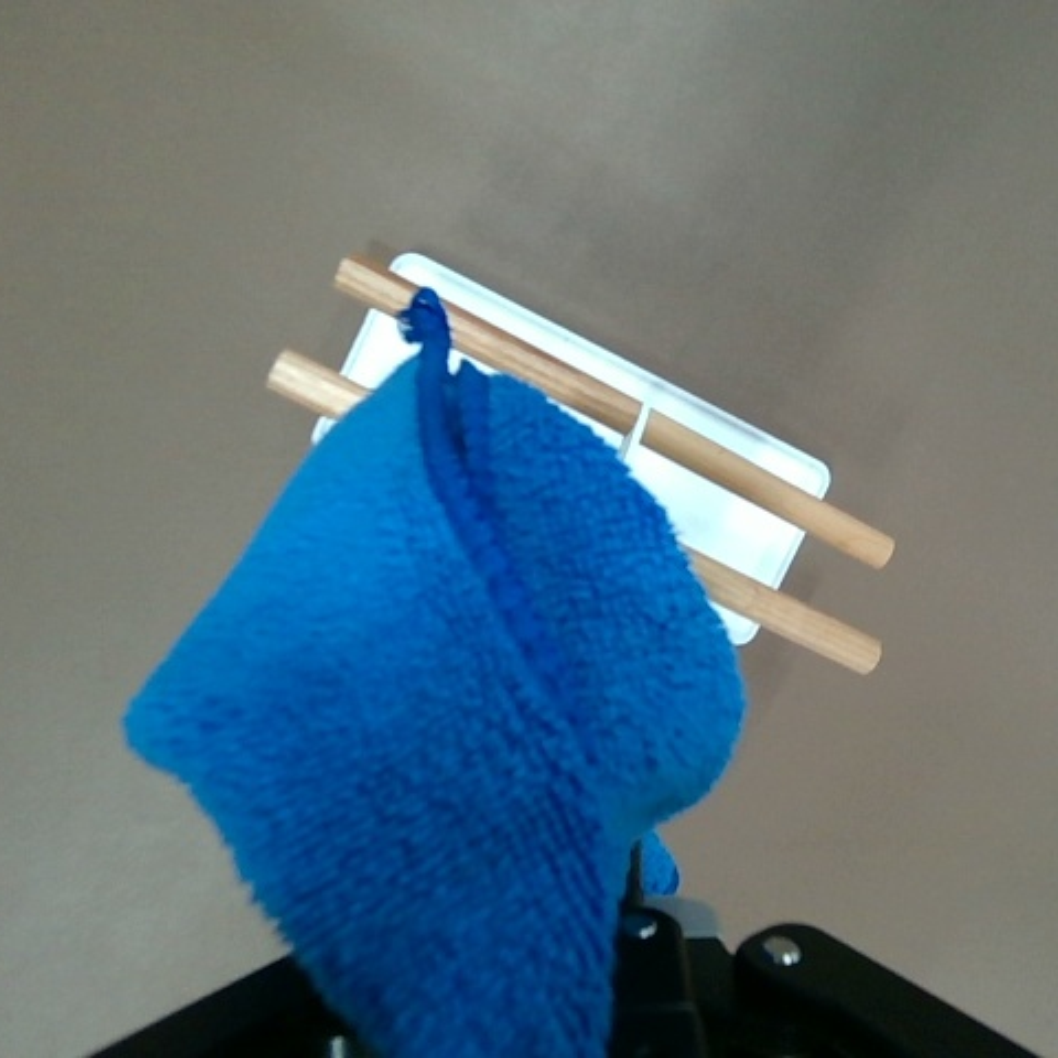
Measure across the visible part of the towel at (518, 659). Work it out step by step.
True size ≈ 7.1 cm
Edges: (305, 965), (640, 486)
Size in pixels = √((640 − 305)² + (965 − 486)²) = 585 px
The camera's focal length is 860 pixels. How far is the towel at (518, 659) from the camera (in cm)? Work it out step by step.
Depth = focal length × true size ÷ size in pixels = 860 × 7.1 ÷ 585 = 10.4 cm
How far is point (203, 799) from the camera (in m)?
0.090
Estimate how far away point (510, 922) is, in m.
0.092
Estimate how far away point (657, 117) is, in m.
0.410
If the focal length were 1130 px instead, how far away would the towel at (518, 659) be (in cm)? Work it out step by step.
Depth = focal length × true size ÷ size in pixels = 1130 × 7.1 ÷ 585 = 13.7 cm
